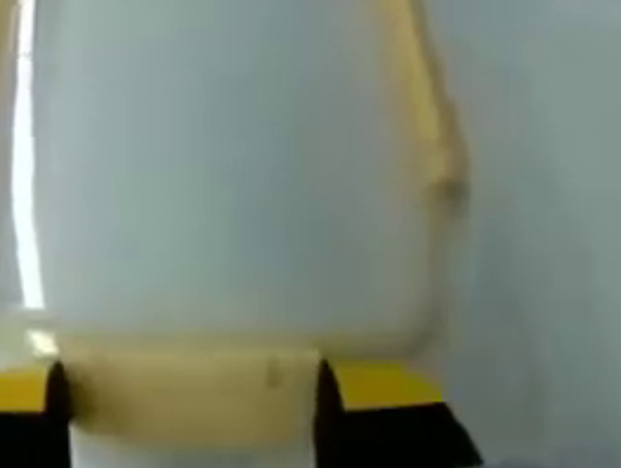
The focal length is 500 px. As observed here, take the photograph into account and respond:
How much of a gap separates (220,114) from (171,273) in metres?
0.051

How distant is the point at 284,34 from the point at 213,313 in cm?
9.3

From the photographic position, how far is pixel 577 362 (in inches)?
5.87

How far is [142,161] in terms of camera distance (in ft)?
0.461

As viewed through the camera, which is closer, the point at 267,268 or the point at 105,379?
the point at 105,379

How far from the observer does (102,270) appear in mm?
131

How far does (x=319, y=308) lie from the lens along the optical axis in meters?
0.139

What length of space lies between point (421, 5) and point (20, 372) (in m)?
0.175

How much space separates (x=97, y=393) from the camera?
0.357ft

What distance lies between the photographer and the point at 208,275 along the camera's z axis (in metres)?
0.136

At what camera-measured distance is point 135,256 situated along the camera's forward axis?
13.4 cm

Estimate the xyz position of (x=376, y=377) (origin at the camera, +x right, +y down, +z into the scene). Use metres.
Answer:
(0.015, 0.031, 0.104)

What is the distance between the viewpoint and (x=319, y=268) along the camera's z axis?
143 millimetres

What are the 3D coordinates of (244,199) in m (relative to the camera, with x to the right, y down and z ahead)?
(-0.019, -0.010, 0.143)

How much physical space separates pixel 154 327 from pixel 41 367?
0.036 m

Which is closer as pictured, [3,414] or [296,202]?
[3,414]

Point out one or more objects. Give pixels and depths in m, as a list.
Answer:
- translucent rectangular plastic storage box (213,126): 0.147 m
